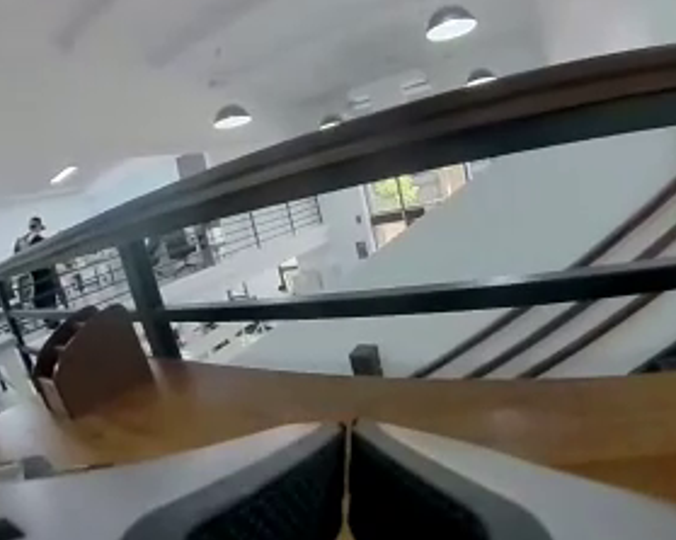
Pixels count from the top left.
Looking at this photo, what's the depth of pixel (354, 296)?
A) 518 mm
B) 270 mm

A

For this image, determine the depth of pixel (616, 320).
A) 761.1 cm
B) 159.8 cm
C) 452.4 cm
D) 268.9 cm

B

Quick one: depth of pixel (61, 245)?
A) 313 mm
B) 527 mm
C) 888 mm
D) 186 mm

C

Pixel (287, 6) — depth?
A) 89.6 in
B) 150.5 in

B

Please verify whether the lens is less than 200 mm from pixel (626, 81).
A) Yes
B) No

B

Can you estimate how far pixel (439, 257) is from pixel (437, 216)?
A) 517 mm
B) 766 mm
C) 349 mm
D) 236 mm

D

